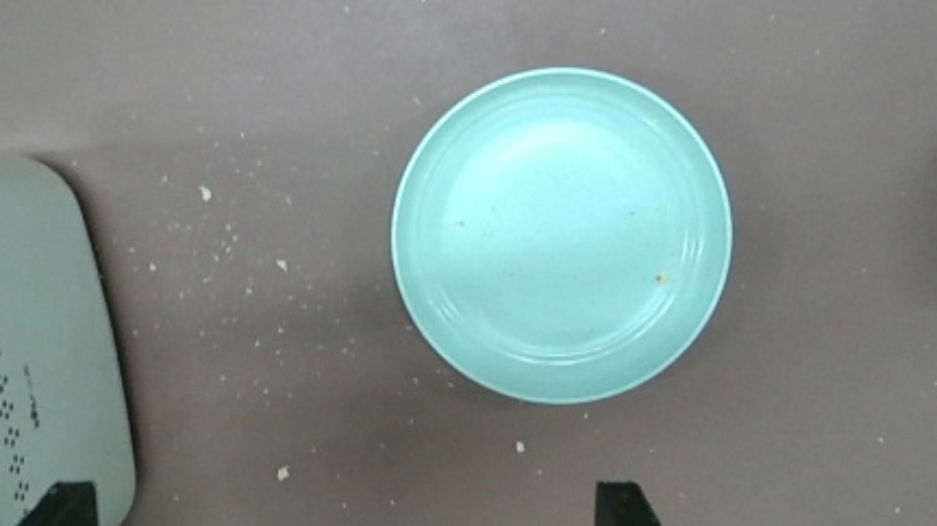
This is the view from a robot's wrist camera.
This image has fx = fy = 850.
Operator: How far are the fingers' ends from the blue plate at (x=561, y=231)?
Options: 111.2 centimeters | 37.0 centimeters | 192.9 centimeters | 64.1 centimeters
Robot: 37.0 centimeters
